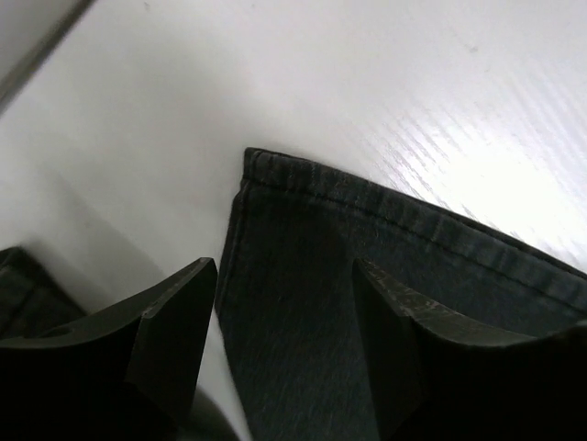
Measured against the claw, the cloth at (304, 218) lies right.
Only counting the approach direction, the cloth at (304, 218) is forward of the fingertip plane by 1 inch.
